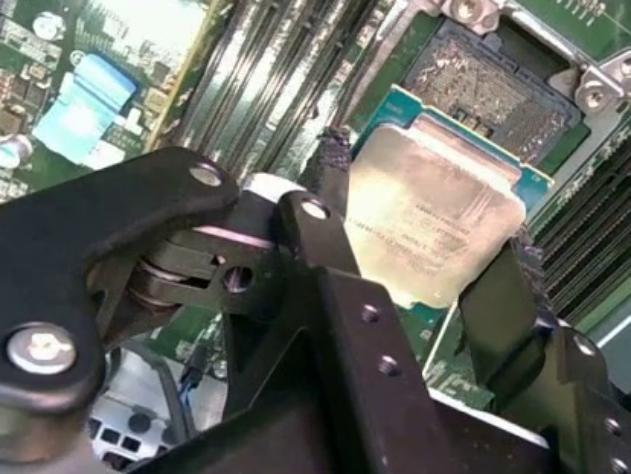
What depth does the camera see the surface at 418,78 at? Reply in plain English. Somewhere near 7.0 inches.
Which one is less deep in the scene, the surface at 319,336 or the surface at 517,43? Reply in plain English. The surface at 319,336 is nearer.
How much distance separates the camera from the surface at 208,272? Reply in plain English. Somewhere near 4.1 inches.
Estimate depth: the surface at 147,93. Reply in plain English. It's roughly 7.5 inches from the lens.
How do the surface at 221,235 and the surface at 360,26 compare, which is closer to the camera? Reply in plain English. Should be the surface at 221,235.
